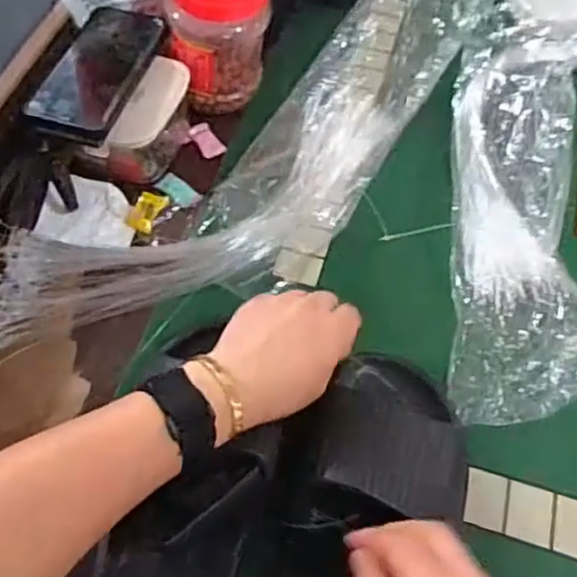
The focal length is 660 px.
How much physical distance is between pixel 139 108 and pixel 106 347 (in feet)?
0.717

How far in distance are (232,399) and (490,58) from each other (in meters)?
0.453

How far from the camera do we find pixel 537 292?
0.524 meters

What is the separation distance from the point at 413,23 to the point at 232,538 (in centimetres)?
57.1

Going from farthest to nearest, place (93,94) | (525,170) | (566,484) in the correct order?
(93,94)
(525,170)
(566,484)

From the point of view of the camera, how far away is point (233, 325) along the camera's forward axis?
440 millimetres

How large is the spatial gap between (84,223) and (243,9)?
234 mm

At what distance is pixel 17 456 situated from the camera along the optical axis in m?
0.324

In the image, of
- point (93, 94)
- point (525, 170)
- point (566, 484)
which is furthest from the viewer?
point (93, 94)

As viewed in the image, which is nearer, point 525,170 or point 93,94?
point 525,170

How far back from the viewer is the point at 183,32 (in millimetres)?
590

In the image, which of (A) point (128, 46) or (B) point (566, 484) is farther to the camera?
(A) point (128, 46)

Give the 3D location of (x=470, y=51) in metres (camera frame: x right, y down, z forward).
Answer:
(0.183, -0.244, 0.698)

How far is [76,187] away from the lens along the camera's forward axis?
589 mm

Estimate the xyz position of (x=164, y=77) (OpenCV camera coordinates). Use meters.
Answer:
(-0.116, -0.195, 0.601)

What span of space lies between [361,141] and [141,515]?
0.379 m

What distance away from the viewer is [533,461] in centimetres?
51.1

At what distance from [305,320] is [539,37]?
1.420 ft

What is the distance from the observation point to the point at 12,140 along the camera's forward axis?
550 millimetres

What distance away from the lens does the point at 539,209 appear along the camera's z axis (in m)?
0.564

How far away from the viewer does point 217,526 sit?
1.420ft

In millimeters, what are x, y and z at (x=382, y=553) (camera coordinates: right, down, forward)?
(49, 142, 363)
